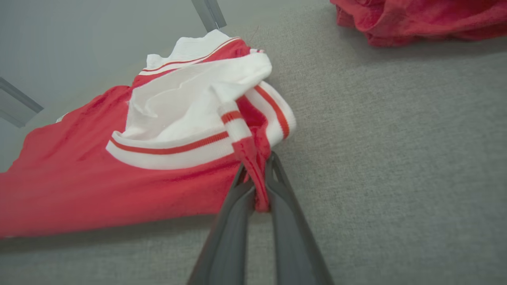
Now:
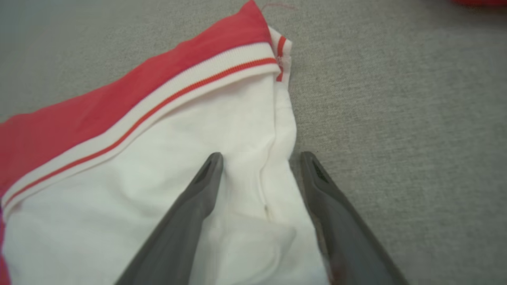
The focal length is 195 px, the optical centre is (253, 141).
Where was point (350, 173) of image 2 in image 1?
[292, 161]
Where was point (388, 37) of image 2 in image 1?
[326, 75]
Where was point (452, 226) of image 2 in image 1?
[354, 188]
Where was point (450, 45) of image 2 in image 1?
[366, 76]
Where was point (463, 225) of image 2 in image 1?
[361, 187]
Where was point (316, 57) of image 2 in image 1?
[278, 93]
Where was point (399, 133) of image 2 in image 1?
[325, 135]
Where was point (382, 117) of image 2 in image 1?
[315, 126]
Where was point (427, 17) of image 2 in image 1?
[354, 60]
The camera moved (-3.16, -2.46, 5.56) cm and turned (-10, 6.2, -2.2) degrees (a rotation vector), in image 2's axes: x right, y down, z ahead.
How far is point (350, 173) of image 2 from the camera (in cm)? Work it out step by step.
Match in image 1: (292, 161)
Lens distortion: small
With the camera's turn undone = (292, 161) rotated by (10, -6.2, 2.2) degrees = (270, 128)
Shift in x = 270 - 350 = -80 px
Pixels from centre = 270 - 253 = 17 px
Depth = (focal length * move right - pixels from centre * move ahead) / shift = (195 * (-3.16) - 17 * 5.56) / (-80) = (-616.2 - 94.52) / (-80) = -710.72 / (-80) = 8.9 cm
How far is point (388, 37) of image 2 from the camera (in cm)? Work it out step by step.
Match in image 1: (326, 75)
Lens distortion: small
With the camera's turn undone = (326, 75) rotated by (10, -6.2, 2.2) degrees = (311, 40)
Shift in x = 311 - 388 = -77 px
Pixels from centre = 311 - 253 = 58 px
Depth = (focal length * move right - pixels from centre * move ahead) / shift = (195 * (-3.16) - 58 * 5.56) / (-77) = (-616.2 - 322.48) / (-77) = -938.68 / (-77) = 12.2 cm
